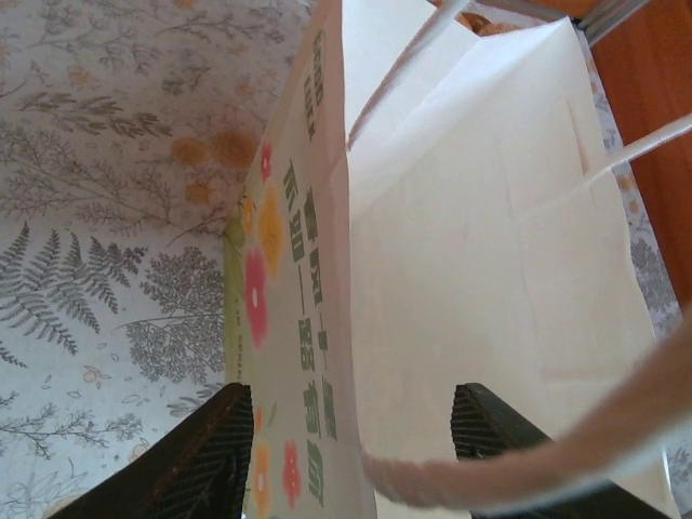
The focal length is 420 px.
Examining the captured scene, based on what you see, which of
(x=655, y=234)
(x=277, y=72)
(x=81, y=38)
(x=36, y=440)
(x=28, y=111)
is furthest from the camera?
(x=655, y=234)

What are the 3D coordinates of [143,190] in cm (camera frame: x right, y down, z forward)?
(-16.6, -5.5, 34.3)

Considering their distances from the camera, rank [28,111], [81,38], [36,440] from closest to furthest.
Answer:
[36,440] < [28,111] < [81,38]

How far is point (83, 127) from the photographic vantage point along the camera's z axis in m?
0.338

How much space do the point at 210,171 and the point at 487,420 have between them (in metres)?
0.347

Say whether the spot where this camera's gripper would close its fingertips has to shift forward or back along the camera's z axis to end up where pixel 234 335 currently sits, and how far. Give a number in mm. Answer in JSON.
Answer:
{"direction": "forward", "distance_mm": 231}

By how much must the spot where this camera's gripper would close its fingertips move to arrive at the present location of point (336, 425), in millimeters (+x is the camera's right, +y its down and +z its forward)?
(-5, 18, 33)

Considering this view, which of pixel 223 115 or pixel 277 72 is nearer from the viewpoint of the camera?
pixel 223 115

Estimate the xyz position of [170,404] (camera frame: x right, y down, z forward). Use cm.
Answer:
(-13.0, 10.8, 30.8)

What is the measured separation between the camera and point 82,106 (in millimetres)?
342

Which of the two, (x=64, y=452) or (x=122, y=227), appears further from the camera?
(x=122, y=227)

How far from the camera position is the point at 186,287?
1.102 ft

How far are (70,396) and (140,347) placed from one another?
0.170 ft

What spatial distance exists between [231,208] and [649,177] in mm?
665

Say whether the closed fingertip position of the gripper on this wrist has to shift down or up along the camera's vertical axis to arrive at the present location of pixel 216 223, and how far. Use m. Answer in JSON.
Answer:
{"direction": "up", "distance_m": 0.063}

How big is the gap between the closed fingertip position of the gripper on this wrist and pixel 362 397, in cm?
27.4

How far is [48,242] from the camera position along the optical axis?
1.001 ft

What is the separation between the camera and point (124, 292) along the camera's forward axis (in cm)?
31.7

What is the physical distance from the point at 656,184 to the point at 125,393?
30.48 inches

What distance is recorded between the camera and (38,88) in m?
0.332

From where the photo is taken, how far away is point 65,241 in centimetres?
31.0

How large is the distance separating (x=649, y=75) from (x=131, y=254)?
0.792 meters

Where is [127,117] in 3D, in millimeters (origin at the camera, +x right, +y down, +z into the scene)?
(-186, -119, 354)

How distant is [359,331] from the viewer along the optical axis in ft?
1.188

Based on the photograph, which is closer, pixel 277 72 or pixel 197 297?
pixel 197 297

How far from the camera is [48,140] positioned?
324mm

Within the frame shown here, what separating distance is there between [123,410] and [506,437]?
30.4cm
